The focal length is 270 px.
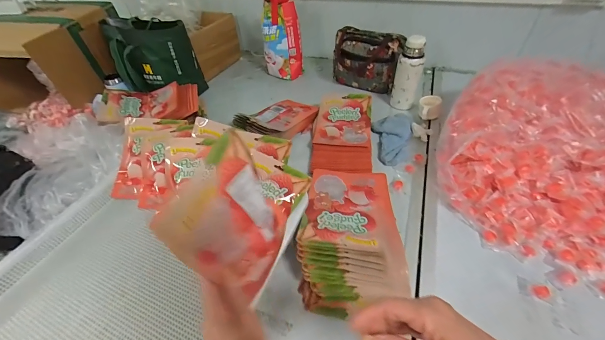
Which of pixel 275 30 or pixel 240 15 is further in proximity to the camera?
pixel 240 15

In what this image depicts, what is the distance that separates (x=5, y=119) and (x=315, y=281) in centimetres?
138.2

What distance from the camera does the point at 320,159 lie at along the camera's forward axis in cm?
72.4

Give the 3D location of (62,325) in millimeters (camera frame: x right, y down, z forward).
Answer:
(-432, 280, 480)

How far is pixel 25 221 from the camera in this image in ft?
1.960

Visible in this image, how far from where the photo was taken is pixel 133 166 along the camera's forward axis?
2.173ft

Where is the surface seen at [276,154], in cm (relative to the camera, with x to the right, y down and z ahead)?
(-5.8, -3.6, 60.6)

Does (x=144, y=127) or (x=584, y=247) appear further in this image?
(x=144, y=127)

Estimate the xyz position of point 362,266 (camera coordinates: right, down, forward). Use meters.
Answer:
(0.100, 0.161, 0.444)

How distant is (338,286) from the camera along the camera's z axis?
1.475ft

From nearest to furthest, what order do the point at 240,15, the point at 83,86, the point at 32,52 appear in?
the point at 32,52 < the point at 83,86 < the point at 240,15

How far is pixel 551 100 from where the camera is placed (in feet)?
1.996

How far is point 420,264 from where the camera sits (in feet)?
1.686

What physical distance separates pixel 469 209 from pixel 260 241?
474 millimetres

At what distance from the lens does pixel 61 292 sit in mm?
510

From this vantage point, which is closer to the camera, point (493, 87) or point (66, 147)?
point (493, 87)

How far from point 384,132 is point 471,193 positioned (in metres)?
0.291

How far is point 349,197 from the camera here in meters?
0.592

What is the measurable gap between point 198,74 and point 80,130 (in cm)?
44.6

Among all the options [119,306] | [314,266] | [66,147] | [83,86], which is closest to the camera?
[314,266]

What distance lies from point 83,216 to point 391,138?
0.797 m

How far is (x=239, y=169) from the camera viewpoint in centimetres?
32.5

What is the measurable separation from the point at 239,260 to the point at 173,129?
51.7cm
